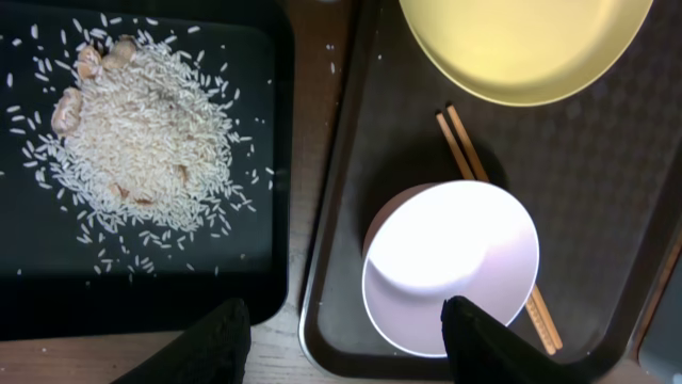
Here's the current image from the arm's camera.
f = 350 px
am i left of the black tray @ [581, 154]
Yes.

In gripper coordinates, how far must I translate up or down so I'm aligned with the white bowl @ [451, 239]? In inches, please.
2.9 in down.

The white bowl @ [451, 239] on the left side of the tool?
No.

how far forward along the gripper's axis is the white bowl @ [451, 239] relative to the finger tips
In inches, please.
Around 5.8 in.

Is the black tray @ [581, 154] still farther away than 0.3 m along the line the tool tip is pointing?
No.

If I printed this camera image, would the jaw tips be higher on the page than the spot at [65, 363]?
Yes.

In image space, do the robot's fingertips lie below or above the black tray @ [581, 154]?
Below.

